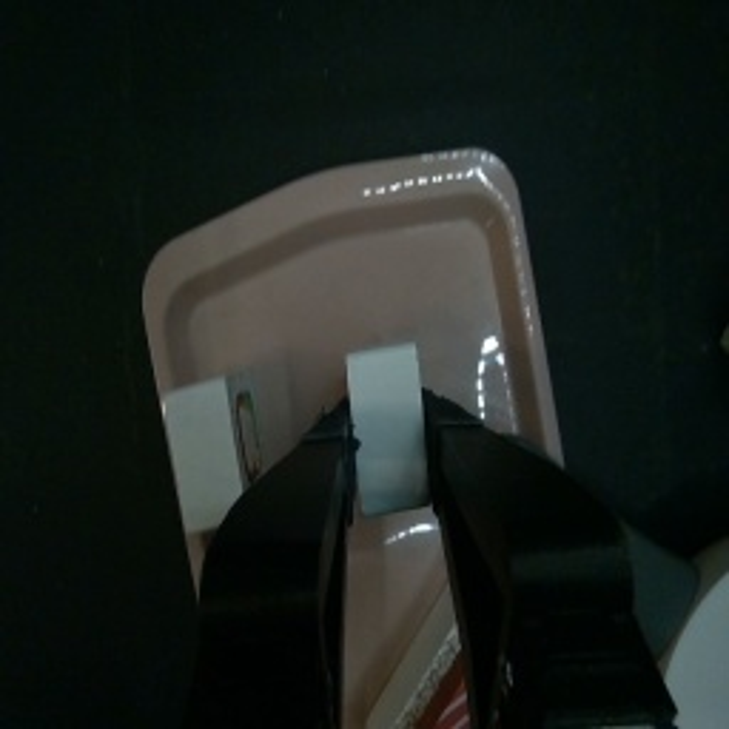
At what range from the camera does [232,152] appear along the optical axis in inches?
6.75

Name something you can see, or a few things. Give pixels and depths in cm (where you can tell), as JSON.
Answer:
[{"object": "small white upright sushi card", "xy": [383, 414]}, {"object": "pale pink rectangular plastic tray", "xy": [289, 271], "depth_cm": 17.2}]

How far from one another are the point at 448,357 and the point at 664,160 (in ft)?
0.362

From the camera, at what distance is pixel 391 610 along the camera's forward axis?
177 mm

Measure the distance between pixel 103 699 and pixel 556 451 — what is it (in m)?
0.189

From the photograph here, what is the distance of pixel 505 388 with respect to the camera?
0.179 meters

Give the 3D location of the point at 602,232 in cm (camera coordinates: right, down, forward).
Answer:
(9.7, -4.0, 18.2)

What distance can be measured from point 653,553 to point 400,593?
0.334 ft

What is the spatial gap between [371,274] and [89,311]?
0.108 meters

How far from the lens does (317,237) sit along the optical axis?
0.171 m

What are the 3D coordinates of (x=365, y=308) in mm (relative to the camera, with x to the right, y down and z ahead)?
(0, -16, 174)

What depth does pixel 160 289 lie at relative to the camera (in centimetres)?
16.5

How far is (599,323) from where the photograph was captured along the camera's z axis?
0.598 ft

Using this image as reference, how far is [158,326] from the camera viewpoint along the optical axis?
6.48 inches

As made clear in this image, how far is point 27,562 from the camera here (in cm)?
16.7
